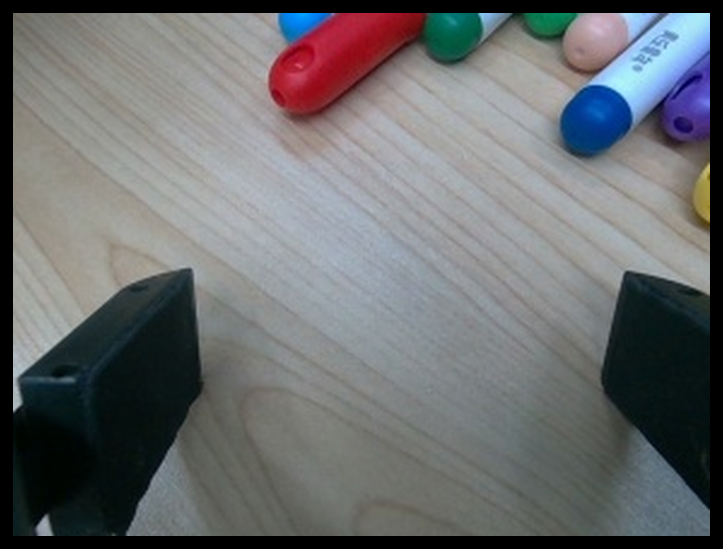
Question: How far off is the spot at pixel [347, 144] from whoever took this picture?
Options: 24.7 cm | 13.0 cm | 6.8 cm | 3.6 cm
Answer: 13.0 cm

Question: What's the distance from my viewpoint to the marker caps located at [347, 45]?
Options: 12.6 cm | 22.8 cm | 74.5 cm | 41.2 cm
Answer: 12.6 cm

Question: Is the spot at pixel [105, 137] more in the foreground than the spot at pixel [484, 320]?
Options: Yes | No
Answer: No

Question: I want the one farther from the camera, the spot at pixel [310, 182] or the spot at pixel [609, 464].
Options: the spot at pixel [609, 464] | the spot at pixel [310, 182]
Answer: the spot at pixel [310, 182]

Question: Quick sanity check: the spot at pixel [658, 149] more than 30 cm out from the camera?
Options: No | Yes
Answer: No

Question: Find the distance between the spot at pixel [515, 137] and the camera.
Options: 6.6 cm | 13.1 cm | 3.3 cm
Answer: 13.1 cm

